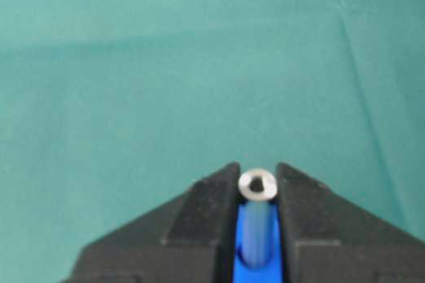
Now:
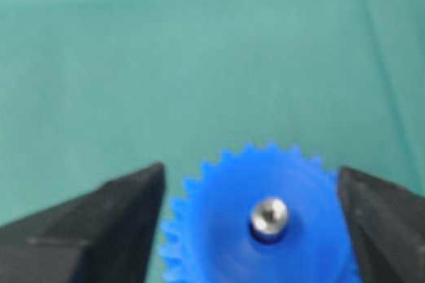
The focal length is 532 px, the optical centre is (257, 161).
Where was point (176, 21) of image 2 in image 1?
[171, 62]
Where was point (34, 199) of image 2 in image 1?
[40, 234]
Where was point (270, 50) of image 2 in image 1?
[259, 89]
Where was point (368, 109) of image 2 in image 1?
[351, 143]
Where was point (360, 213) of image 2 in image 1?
on the gripper
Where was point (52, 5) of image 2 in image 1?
[54, 49]
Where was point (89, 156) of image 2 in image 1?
[91, 192]
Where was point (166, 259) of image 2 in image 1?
out of view
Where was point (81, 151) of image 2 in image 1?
[83, 187]
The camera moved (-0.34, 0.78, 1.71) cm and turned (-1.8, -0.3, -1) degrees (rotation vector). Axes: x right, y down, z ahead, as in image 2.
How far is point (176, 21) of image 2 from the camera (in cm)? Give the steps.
Same point in image 1: (171, 62)
Lens distortion: small
With the camera's turn undone = (171, 62) rotated by (1.8, 0.3, 1) degrees = (175, 43)
Shift in y = 43 - 21 = 22 px
Pixels from centre = 43 - 161 = -118 px
Depth = (focal length * move down - pixels from centre * move ahead) / shift = (532 * 0.78 - (-118) * 1.71) / 22 = (414.96 - (-201.78)) / 22 = 616.74 / 22 = 28.0 cm
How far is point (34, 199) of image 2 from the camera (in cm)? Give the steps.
Same point in image 1: (40, 234)
Lens distortion: small
With the camera's turn undone = (40, 234) rotated by (1.8, 0.3, 1) degrees = (43, 213)
Shift in y = 213 - 199 = 14 px
Pixels from centre = 213 - 161 = 52 px
Depth = (focal length * move down - pixels from centre * move ahead) / shift = (532 * 0.78 - 52 * 1.71) / 14 = (414.96 - 88.92) / 14 = 326.04 / 14 = 23.3 cm
